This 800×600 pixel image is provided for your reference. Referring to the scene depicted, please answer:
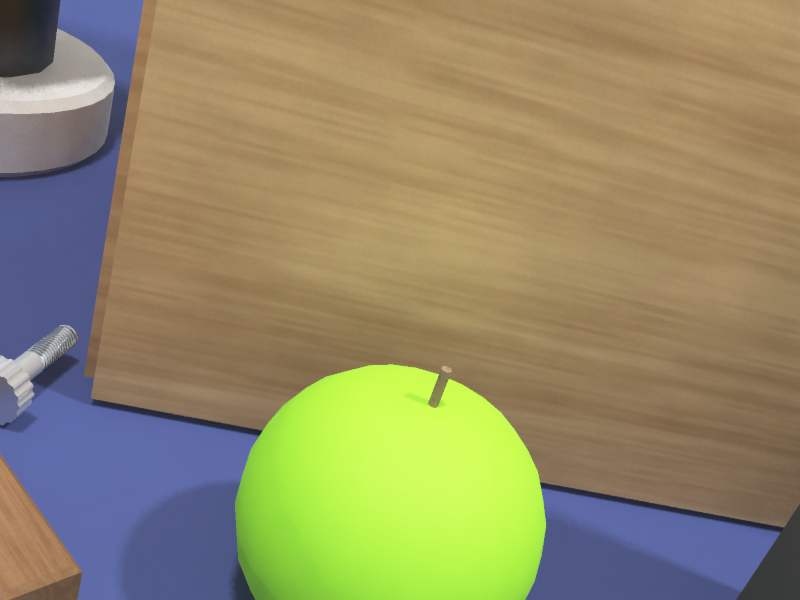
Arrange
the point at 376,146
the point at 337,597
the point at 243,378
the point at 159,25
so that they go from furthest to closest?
the point at 243,378
the point at 376,146
the point at 159,25
the point at 337,597

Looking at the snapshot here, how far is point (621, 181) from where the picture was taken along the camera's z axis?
0.26 meters

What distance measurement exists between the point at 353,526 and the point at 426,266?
9.8 centimetres

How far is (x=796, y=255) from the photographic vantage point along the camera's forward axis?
0.916 feet

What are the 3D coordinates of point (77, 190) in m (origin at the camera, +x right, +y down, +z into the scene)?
(-0.142, -0.048, 0.406)

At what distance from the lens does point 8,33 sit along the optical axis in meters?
0.39

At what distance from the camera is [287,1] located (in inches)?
9.08

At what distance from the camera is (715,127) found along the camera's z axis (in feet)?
0.84

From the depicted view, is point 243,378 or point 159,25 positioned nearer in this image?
point 159,25

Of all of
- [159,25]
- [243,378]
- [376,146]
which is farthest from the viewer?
[243,378]

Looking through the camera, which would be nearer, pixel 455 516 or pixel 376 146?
pixel 455 516

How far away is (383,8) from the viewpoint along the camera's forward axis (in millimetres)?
233

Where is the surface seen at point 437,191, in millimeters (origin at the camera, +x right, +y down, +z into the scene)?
(11, -31, 260)

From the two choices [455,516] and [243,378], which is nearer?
[455,516]

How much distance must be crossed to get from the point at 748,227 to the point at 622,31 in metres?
0.07

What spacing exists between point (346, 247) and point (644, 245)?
8.8cm

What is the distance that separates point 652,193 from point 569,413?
8.0cm

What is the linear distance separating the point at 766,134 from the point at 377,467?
0.486 feet

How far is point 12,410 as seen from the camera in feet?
0.86

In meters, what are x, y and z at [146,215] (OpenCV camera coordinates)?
(-0.071, -0.023, 0.257)

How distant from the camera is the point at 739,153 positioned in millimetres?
261

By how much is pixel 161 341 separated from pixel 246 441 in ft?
0.14

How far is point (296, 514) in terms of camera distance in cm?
20.0
